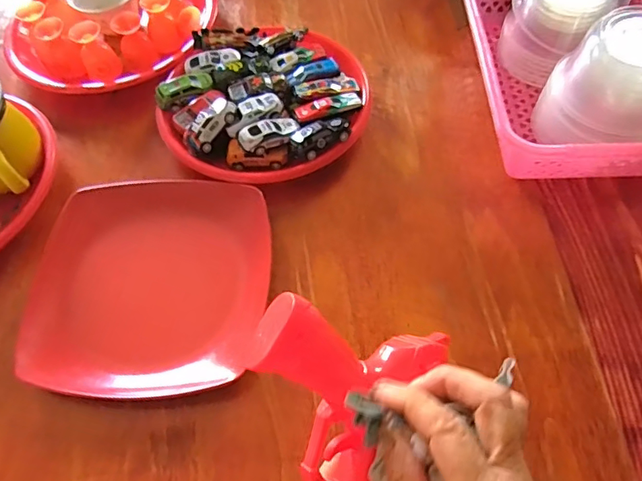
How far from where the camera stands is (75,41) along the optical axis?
1.832ft

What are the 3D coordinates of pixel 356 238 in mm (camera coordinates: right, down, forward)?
(34, -2, 480)

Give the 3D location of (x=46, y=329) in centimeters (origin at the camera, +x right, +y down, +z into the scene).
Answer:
(-22.9, 7.4, 41.7)

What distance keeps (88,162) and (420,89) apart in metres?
0.378

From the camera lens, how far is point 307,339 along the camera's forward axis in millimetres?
249

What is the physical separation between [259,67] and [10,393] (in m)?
0.390

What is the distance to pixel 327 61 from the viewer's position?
0.551 metres

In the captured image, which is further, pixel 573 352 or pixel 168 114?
pixel 168 114

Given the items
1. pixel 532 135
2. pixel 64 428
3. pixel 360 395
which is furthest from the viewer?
pixel 532 135

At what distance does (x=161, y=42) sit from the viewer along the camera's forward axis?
60.7 centimetres

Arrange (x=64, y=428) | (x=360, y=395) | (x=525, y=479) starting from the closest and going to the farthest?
(x=525, y=479)
(x=360, y=395)
(x=64, y=428)

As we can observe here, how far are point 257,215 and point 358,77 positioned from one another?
0.206 metres

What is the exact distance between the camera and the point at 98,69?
23.54 inches

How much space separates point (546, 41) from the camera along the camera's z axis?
547 millimetres

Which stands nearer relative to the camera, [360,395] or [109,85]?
[360,395]

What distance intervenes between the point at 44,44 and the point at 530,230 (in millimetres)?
572

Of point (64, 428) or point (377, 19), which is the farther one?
point (377, 19)

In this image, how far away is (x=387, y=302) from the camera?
1.462 ft

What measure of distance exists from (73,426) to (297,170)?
29.8 centimetres

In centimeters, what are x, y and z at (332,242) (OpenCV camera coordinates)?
(1.1, 0.2, 47.8)

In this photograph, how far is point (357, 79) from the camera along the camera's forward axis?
0.552m

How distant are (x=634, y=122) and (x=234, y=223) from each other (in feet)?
1.251

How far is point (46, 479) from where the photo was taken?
384 mm
